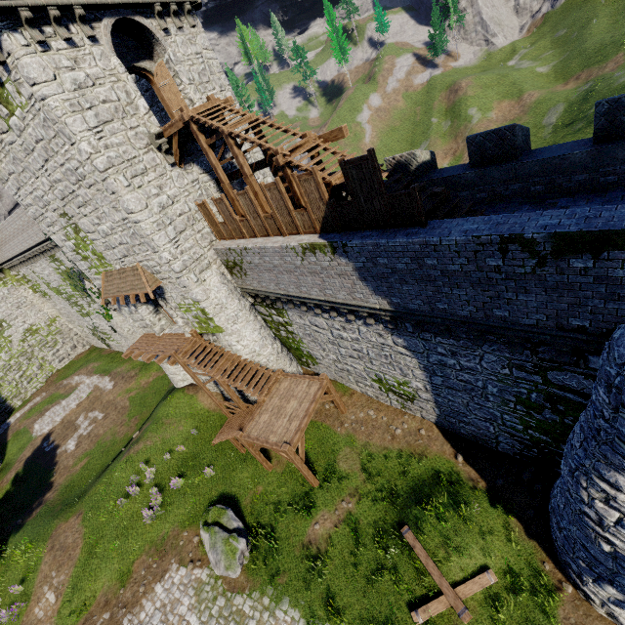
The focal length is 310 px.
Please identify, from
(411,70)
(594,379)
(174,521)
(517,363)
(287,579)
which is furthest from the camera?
(411,70)

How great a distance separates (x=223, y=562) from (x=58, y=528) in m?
12.5

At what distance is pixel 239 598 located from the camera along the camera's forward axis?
1274 cm

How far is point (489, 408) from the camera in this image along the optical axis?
11.3 metres

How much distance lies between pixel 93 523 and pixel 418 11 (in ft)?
341

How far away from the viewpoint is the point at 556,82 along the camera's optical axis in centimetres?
4978

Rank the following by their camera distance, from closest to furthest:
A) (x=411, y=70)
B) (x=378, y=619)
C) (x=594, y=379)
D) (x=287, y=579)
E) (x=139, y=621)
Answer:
(x=594, y=379) < (x=378, y=619) < (x=287, y=579) < (x=139, y=621) < (x=411, y=70)

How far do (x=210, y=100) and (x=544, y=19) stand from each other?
81184 millimetres

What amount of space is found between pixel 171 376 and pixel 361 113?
64560 millimetres

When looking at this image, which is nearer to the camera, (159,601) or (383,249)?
(383,249)

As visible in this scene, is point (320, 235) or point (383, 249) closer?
point (383, 249)

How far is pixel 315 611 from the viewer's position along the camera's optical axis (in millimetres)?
11281

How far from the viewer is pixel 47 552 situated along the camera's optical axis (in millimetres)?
17422

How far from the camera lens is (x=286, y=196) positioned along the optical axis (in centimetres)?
1107

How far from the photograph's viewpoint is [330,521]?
13.5 meters

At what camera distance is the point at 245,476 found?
55.8ft

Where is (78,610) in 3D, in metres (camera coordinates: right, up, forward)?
(-11.17, -14.25, 14.92)

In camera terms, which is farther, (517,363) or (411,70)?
(411,70)

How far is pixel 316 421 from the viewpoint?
688 inches

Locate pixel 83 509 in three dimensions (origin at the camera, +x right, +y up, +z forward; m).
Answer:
(-13.85, -11.91, 18.91)

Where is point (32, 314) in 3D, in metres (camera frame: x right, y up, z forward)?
(-33.41, -0.29, 37.31)

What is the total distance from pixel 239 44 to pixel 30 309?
77606mm

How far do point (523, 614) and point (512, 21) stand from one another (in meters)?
93.0
